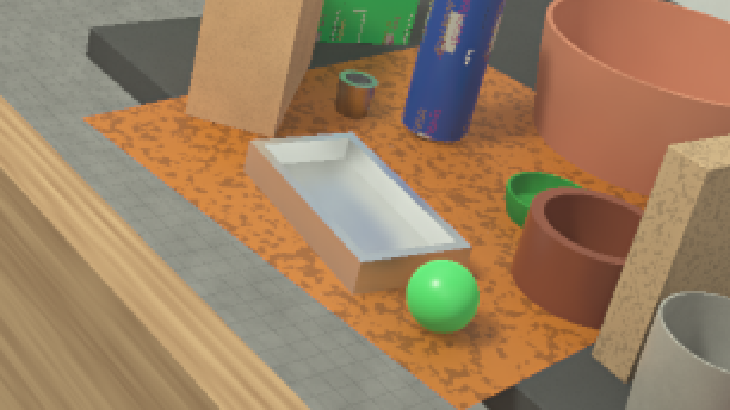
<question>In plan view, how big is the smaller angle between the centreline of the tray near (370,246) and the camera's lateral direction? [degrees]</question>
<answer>59°.</answer>
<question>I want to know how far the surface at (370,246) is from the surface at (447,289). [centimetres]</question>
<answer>9.3cm.</answer>
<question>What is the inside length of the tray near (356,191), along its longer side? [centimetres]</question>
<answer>13.6cm.</answer>
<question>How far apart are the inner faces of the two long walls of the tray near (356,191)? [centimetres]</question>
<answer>6.9cm.</answer>
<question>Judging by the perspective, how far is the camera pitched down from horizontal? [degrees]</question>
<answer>29°.</answer>
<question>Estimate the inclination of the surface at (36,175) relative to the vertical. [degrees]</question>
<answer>90°.</answer>
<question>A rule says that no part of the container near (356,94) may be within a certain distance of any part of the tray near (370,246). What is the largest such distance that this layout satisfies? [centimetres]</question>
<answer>7.2cm.</answer>
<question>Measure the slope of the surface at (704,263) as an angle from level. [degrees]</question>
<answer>90°.</answer>
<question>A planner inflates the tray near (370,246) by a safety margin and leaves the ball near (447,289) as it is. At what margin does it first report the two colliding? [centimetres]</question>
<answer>1.8cm.</answer>
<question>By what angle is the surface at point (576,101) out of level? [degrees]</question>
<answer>81°.</answer>
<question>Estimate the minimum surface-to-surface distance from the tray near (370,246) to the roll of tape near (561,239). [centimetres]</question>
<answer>3.5cm.</answer>
